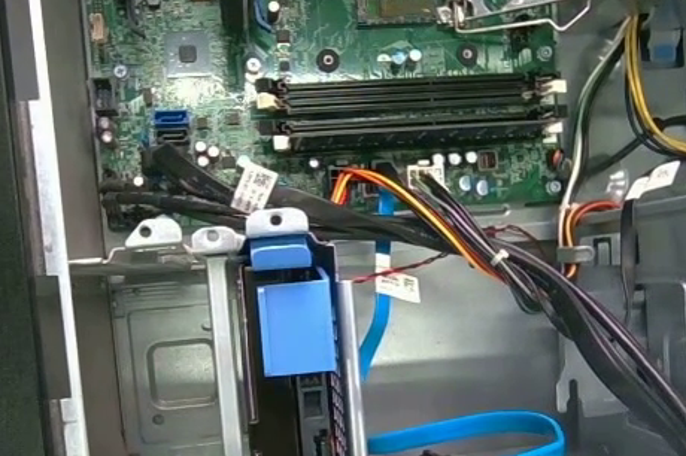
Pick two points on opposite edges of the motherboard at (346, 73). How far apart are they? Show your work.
Physical size ~ 24.0 cm
Edge pixels: (91, 73), (555, 73)
Size in the image = 555 - 91 = 464 px
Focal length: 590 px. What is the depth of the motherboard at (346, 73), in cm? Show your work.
Depth = focal length * physical size / size in the image = 590 * 24.0 / 464 = 30.5 cm
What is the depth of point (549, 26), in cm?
31.7
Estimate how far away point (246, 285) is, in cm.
17.0
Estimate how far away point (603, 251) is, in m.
0.290
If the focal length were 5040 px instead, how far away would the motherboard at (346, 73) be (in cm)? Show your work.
Depth = focal length * physical size / size in the image = 5040 * 24.0 / 464 = 260.7 cm
